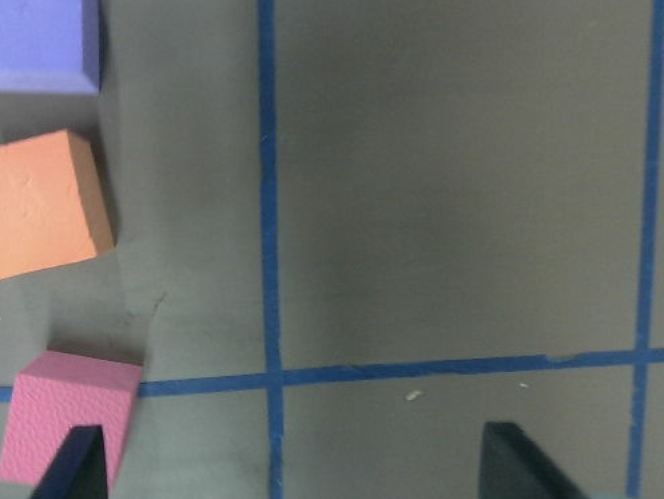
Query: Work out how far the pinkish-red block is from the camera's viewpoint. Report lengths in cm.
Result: 32 cm.
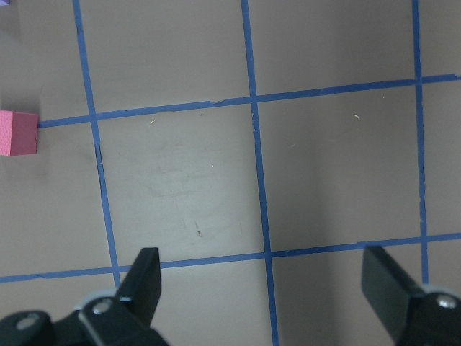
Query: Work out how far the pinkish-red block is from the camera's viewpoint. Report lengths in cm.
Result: 46 cm.
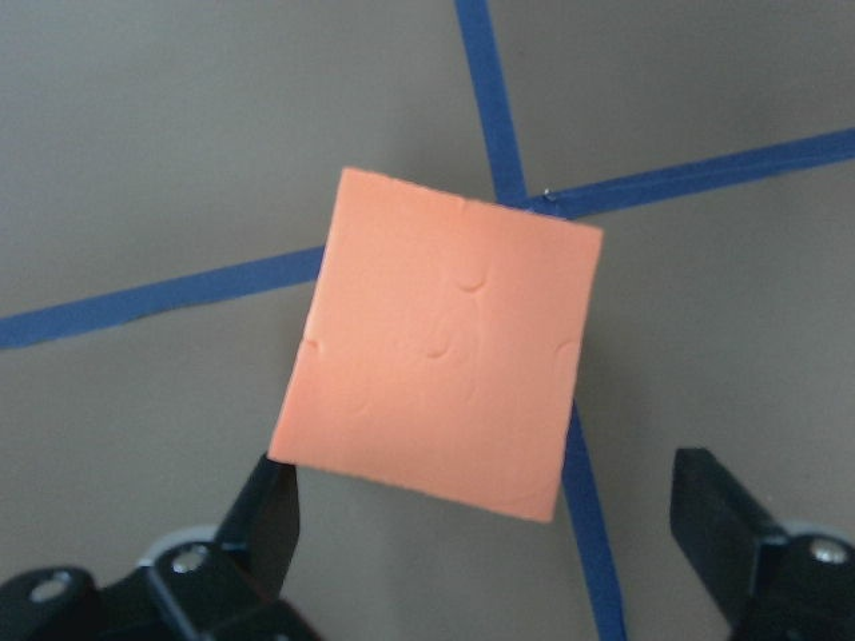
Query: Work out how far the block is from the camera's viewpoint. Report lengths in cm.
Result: 13 cm.
